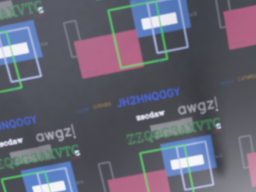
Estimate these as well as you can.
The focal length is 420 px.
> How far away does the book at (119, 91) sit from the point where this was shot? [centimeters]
16.7
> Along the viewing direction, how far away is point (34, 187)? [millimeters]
179
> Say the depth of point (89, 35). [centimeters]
16.3
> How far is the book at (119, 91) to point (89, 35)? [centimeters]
2.5
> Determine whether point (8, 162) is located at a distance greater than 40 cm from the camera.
No
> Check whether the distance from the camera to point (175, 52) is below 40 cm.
Yes
